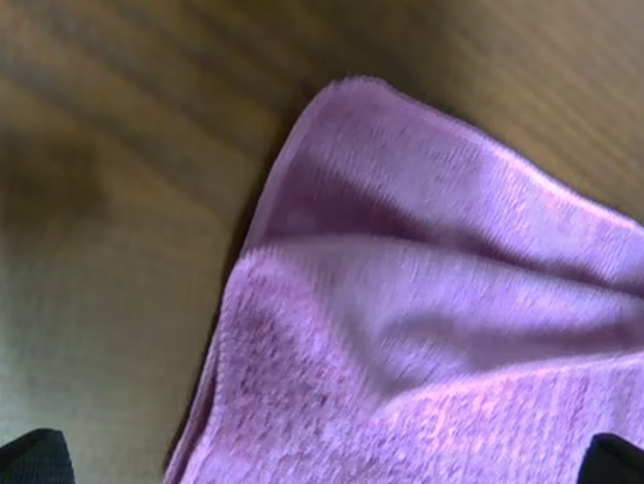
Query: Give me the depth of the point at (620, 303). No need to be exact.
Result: 0.25 m.
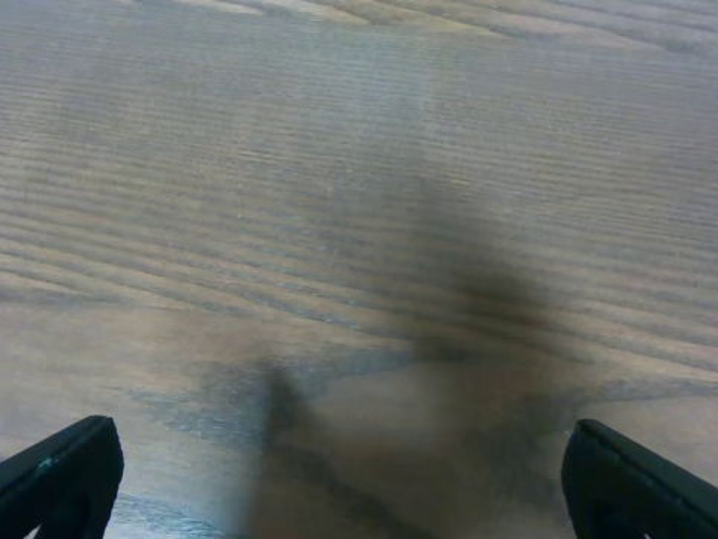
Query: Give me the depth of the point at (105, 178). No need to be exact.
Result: 0.22 m.
